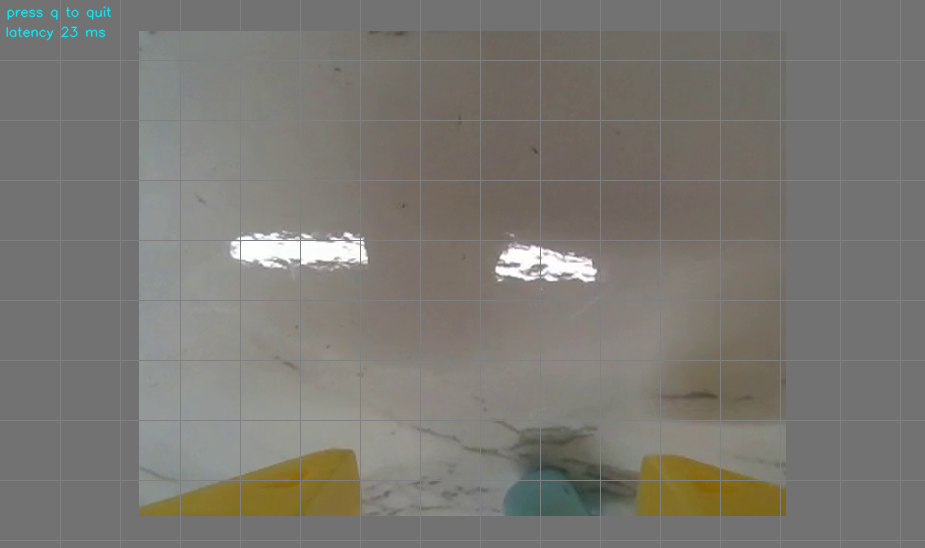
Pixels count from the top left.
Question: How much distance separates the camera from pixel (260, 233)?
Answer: approx. 9.6 cm

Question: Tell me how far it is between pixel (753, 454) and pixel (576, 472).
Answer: approx. 3.1 cm

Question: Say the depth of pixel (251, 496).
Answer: approx. 7.7 cm

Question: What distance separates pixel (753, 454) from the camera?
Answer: approx. 10.0 cm

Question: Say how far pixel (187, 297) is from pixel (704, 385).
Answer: approx. 8.8 cm

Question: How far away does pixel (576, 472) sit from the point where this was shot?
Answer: approx. 11.2 cm

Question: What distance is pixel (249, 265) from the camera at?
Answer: approx. 10.0 cm

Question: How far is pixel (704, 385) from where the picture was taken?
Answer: approx. 9.4 cm

